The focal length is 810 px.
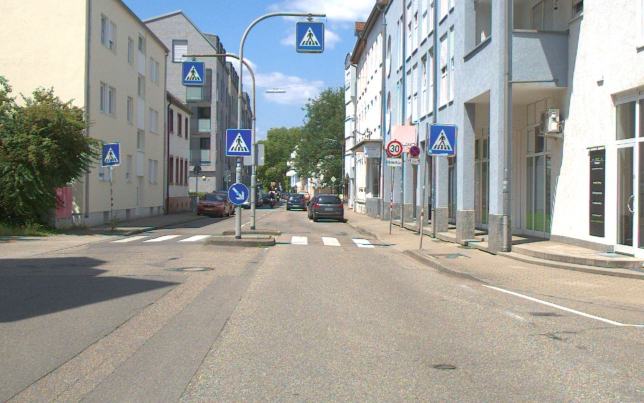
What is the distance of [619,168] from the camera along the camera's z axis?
2001 centimetres

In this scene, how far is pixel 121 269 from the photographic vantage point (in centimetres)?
1661

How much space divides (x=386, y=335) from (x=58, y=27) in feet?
88.3

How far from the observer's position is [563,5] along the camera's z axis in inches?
782

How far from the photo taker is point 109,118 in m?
36.1

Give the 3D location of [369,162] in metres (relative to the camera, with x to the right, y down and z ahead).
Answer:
(3.14, -2.41, 52.61)

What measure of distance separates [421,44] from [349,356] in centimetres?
2481

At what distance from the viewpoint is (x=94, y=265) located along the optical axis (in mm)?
18041

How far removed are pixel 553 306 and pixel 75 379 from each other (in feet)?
23.5

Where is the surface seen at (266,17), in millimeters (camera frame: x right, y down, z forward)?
(-1593, -5080, 23426)

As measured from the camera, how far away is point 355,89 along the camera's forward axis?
63310 millimetres

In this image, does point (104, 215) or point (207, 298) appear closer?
point (207, 298)

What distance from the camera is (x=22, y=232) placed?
28079mm

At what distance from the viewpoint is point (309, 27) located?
77.0 feet

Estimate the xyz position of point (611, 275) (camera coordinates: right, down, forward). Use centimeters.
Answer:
(530, 129, 1457)

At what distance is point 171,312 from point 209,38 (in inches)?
2834

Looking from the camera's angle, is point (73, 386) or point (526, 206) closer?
point (73, 386)

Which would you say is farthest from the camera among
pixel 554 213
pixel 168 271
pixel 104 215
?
pixel 104 215

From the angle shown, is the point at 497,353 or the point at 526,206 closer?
the point at 497,353

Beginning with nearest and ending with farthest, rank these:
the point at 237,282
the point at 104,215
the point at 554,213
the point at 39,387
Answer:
1. the point at 39,387
2. the point at 237,282
3. the point at 554,213
4. the point at 104,215

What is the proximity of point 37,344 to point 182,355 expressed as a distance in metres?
1.64

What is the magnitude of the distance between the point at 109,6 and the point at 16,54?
5.32 metres

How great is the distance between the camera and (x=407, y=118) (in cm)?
3528
